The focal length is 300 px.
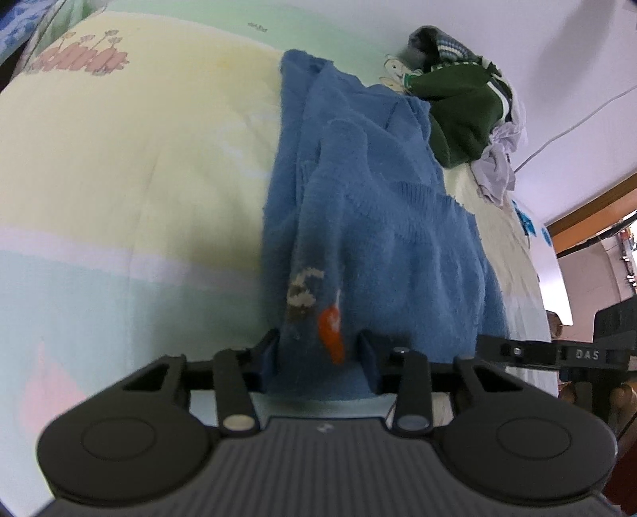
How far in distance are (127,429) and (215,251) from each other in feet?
0.429

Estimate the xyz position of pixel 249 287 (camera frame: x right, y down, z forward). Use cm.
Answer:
(-4.7, 1.4, 17.2)

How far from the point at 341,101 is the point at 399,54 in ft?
1.304

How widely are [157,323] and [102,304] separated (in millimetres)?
34

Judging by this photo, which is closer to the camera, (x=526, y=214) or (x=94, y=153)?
(x=94, y=153)

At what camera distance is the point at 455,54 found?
396 mm

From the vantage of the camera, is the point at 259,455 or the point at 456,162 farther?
the point at 456,162

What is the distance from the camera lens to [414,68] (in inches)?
19.79

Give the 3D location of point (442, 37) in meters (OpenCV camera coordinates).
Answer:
(0.202, -0.401, 0.380)

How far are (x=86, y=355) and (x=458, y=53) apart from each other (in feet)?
2.068

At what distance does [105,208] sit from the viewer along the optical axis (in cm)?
14.0

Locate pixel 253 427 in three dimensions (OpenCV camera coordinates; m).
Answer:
(-0.017, 0.037, 0.059)

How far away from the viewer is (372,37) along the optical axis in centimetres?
46.9

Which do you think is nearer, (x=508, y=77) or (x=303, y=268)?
(x=303, y=268)

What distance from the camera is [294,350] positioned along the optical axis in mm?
131

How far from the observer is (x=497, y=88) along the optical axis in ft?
1.286

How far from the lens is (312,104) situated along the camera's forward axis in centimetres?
23.6

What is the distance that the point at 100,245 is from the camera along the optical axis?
0.432 ft

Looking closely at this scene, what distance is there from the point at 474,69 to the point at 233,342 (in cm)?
55.4

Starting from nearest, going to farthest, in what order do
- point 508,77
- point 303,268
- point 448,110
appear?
1. point 303,268
2. point 448,110
3. point 508,77

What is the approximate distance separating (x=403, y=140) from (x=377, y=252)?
6.88 inches

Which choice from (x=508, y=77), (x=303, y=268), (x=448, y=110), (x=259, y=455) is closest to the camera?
(x=259, y=455)

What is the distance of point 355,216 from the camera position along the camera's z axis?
166mm
